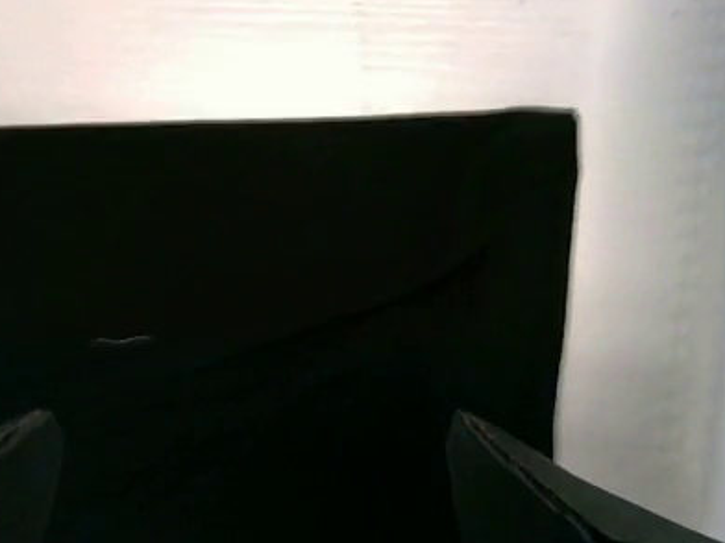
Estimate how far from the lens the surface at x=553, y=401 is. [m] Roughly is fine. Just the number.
0.29
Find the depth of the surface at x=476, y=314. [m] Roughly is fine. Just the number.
0.29
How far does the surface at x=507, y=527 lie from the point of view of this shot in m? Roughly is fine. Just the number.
0.11
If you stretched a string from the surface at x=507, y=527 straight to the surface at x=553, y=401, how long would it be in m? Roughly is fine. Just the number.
0.19
